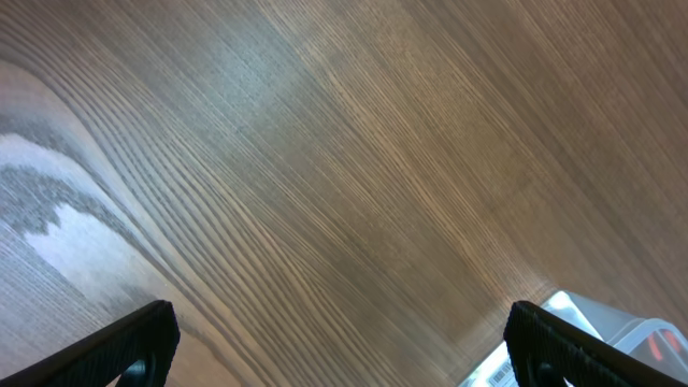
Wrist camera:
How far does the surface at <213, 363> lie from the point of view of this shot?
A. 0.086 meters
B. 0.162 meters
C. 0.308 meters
C. 0.308 meters

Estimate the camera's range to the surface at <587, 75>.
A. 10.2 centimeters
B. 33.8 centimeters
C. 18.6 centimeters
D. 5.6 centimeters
B. 33.8 centimeters

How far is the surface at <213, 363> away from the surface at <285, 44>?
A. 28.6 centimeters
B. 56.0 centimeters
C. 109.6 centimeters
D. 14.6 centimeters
A. 28.6 centimeters

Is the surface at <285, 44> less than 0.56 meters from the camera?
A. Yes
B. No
A. Yes

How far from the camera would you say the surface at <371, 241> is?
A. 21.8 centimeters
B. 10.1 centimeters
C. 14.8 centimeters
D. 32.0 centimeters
D. 32.0 centimeters

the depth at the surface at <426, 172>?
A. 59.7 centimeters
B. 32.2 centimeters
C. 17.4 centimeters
B. 32.2 centimeters

